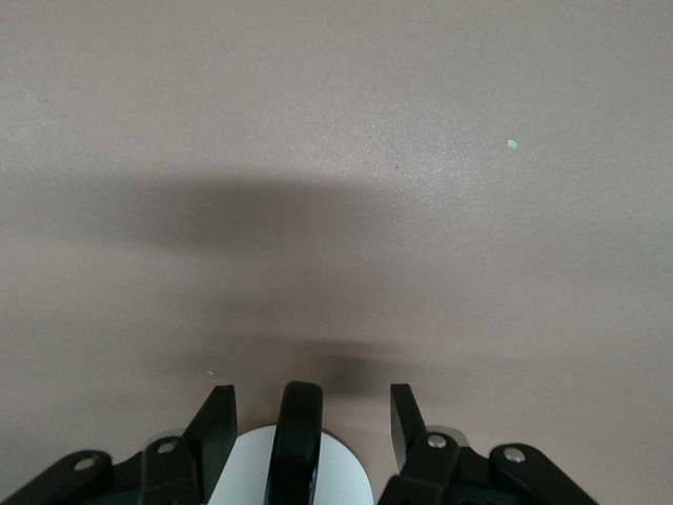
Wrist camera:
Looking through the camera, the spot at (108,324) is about 196 millimetres away.
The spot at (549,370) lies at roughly 203 millimetres from the camera.
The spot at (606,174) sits 186 millimetres from the camera.
